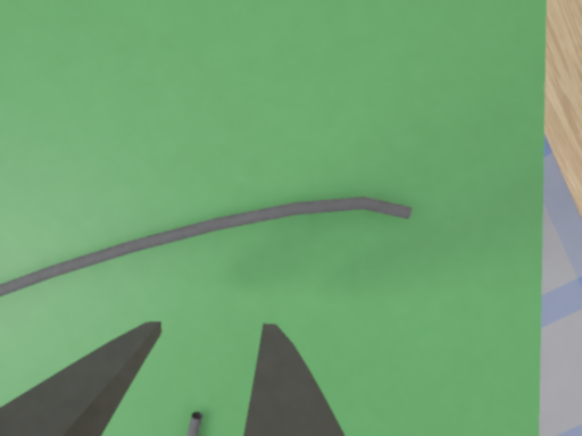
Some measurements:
the spot at pixel column 542, row 365 z distance from camera:
14.9 cm
the spot at pixel column 115, row 103 depth from viewpoint:
13.2 cm
the spot at pixel column 152, row 76 z-depth:
12.9 cm
lens-to-spot at pixel column 121, row 433 distance:
16.0 cm
depth reading for the spot at pixel column 501, row 279:
14.1 cm
